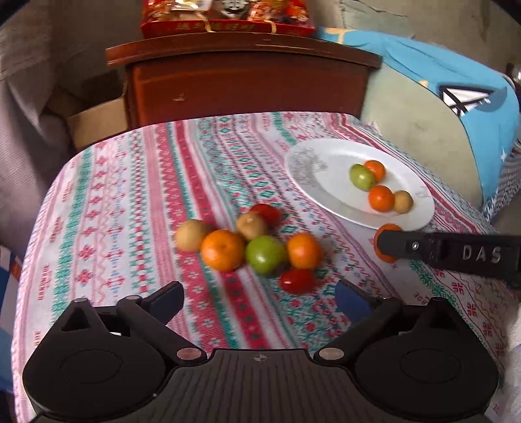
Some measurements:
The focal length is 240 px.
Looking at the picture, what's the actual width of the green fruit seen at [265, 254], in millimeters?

Side to side, the width of the green fruit seen at [265, 254] is about 30mm.

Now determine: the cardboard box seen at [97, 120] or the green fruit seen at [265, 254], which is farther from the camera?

Checking the cardboard box seen at [97, 120] against the green fruit seen at [265, 254], the farther from the camera turns out to be the cardboard box.

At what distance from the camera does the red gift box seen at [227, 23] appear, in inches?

The depth of the red gift box seen at [227, 23] is 16in.

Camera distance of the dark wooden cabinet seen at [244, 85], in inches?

Measured from the camera, the dark wooden cabinet seen at [244, 85] is 13in away.

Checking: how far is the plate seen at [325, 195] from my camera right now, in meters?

Relative to the camera, the plate seen at [325, 195] sits at a depth of 0.25m.

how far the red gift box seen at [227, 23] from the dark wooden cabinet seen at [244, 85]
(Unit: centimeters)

The real-world distance between the red gift box seen at [227, 23] and the dark wooden cabinet seen at [244, 85] is approximately 24cm.

